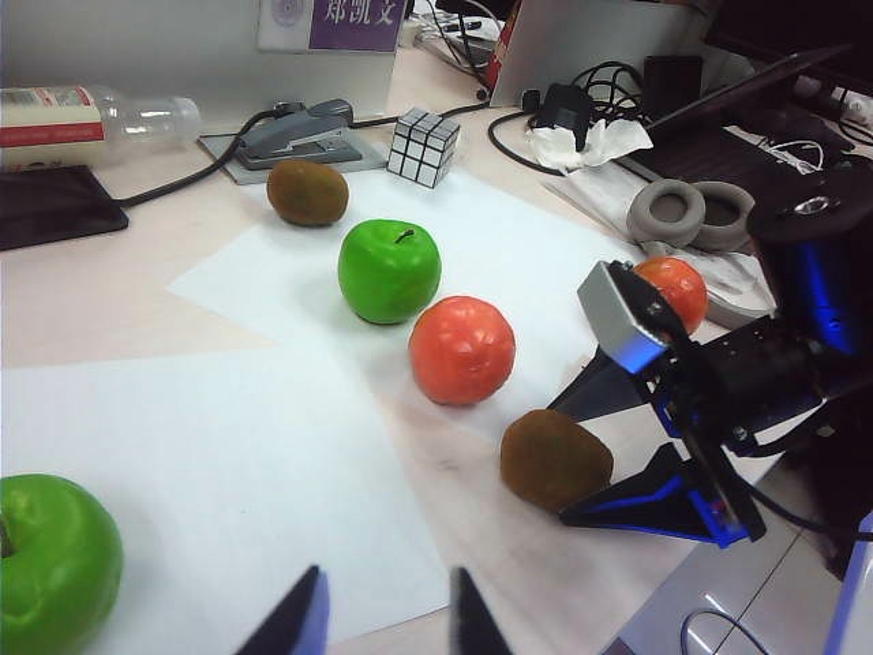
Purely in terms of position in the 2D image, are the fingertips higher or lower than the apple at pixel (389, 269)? lower
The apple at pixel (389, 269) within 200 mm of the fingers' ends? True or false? false
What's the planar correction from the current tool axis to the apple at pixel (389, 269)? left: 37 mm; down: 101 mm
